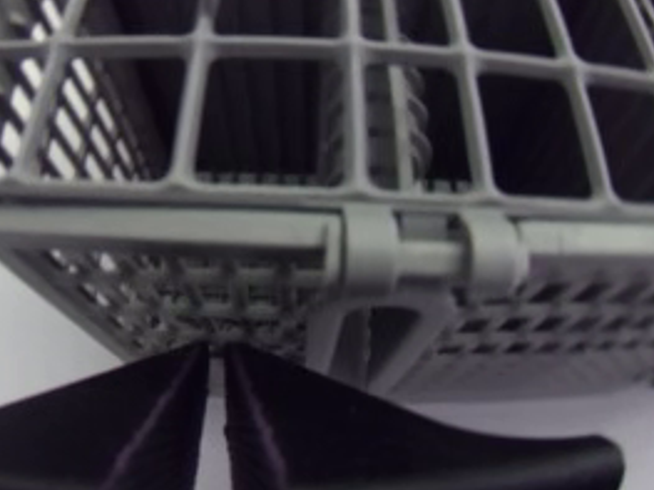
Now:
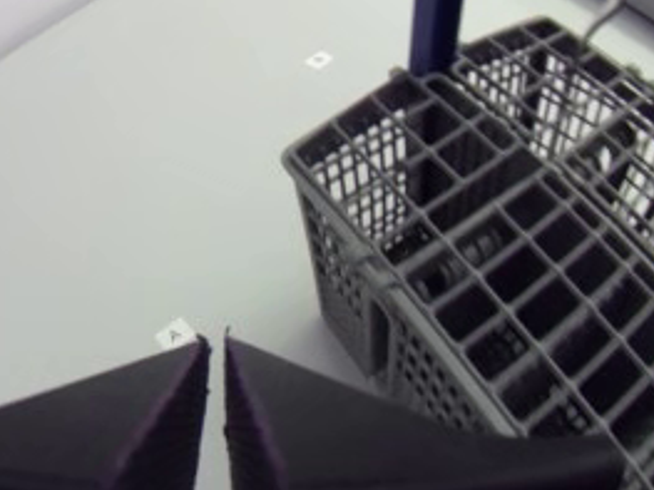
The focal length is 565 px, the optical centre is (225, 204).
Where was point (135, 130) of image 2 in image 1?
out of view
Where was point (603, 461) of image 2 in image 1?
on the gripper
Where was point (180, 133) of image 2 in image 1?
out of view
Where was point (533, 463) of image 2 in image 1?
on the gripper
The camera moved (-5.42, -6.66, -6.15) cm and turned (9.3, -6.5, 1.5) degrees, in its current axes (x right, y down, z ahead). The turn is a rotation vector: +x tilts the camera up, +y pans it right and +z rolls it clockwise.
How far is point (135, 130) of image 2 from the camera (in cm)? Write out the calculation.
In image 1: out of view, so can't triangulate
Estimated depth ≈ 41.2 cm
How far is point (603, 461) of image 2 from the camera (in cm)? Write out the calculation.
In image 1: it moves with the camera, so can't triangulate
Estimated depth ≈ 3.7 cm
